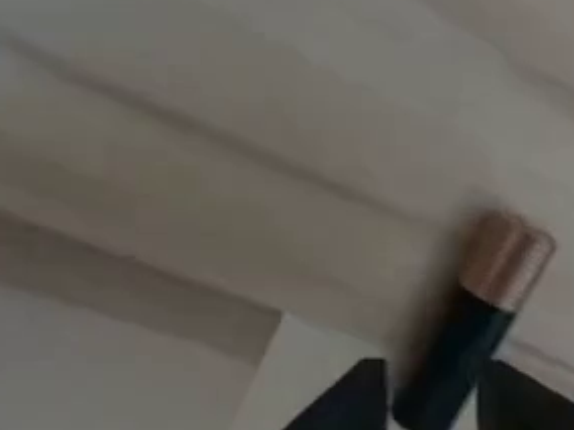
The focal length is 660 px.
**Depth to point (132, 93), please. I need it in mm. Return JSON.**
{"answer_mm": 116}

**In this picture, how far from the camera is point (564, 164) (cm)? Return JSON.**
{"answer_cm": 12.9}

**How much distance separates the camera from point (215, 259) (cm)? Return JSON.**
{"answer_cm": 12.7}

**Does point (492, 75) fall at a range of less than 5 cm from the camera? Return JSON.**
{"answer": false}

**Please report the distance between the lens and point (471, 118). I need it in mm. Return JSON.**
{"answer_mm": 124}

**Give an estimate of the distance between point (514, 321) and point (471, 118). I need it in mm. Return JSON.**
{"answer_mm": 46}

